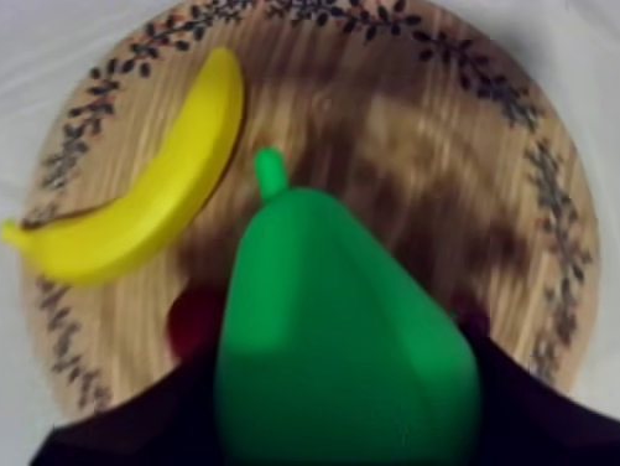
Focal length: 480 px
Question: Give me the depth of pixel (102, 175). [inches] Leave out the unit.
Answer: 8.9

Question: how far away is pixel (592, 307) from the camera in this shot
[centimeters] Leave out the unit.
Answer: 21.7

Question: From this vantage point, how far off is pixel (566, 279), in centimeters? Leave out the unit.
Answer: 21.9

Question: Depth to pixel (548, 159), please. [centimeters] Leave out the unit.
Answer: 21.5

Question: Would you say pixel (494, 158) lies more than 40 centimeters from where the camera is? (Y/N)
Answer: N

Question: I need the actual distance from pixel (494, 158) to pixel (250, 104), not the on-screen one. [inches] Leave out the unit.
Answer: 4.7

